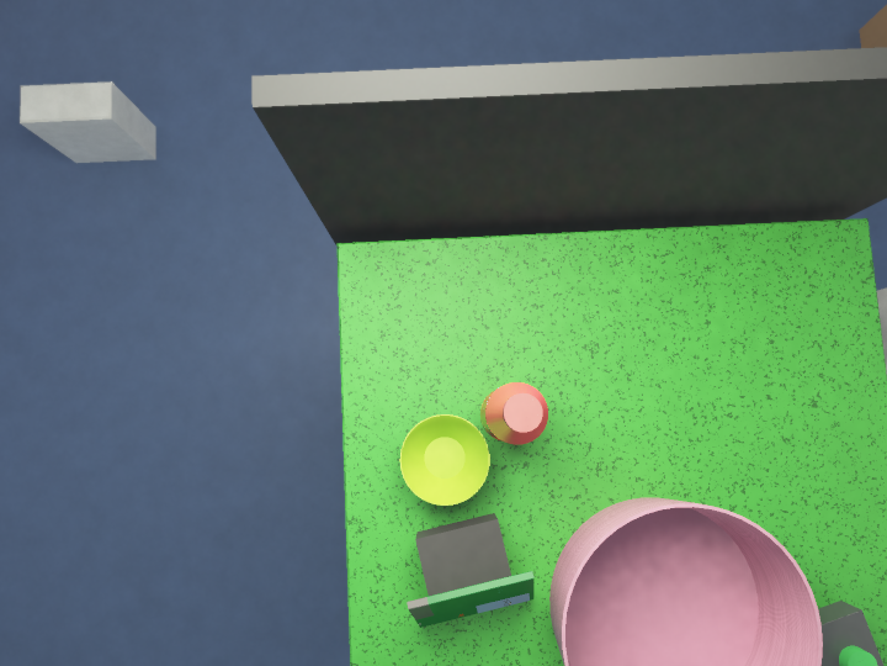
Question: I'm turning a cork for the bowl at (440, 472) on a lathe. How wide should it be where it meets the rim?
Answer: 0.079 m.

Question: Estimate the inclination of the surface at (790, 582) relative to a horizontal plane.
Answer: 87 degrees.

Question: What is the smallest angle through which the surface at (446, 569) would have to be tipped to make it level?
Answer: 0 degrees.

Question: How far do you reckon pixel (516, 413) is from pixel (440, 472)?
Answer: 0.161 m.

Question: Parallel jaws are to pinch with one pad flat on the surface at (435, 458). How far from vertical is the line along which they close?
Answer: 0 degrees.

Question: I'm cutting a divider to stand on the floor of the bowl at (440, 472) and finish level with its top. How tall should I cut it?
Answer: 0.035 m.

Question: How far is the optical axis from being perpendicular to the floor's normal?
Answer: 83 degrees.

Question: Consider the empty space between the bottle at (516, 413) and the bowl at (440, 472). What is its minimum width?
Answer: 0.006 m.

